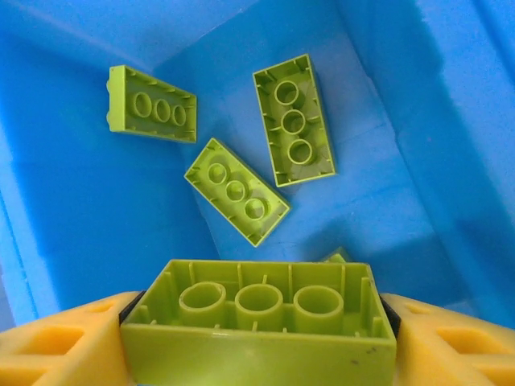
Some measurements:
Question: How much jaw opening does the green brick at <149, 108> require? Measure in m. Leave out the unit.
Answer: 0.031

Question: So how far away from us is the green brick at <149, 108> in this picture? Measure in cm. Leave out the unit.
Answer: 16.7

